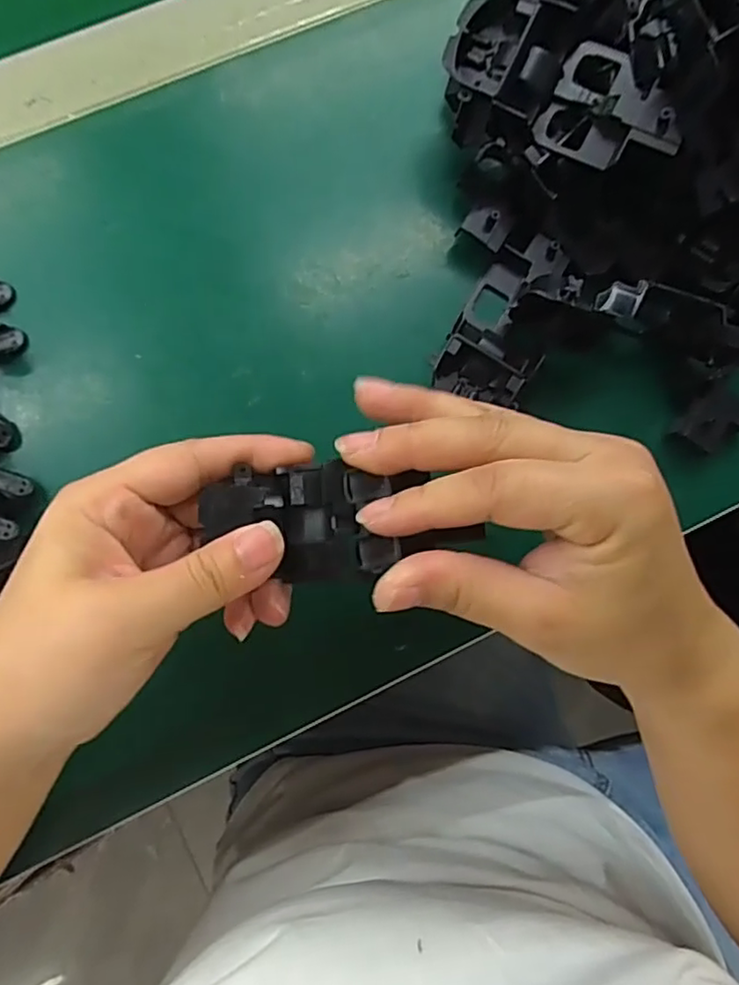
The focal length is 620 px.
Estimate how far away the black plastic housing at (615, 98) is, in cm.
25.5
